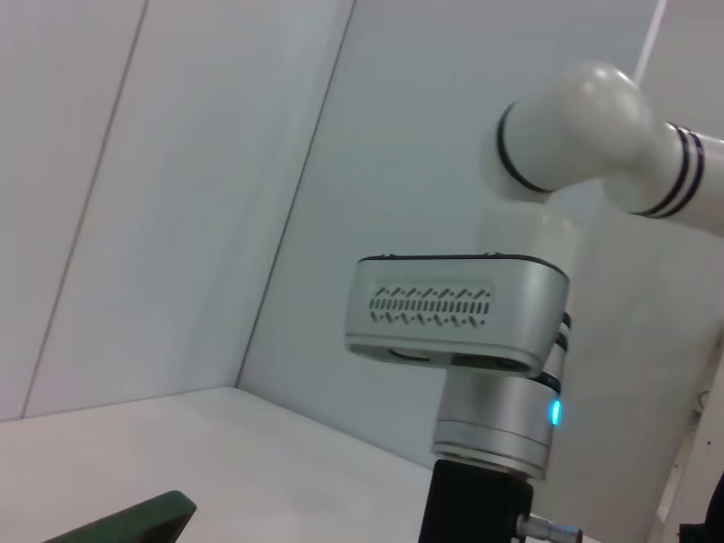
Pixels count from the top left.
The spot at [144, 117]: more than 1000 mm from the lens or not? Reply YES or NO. NO
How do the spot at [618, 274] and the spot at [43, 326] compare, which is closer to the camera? the spot at [43, 326]
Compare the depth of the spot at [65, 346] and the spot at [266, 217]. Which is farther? the spot at [266, 217]
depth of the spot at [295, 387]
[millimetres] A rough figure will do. 968 mm
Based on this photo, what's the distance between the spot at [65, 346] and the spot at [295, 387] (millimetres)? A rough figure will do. 378 mm
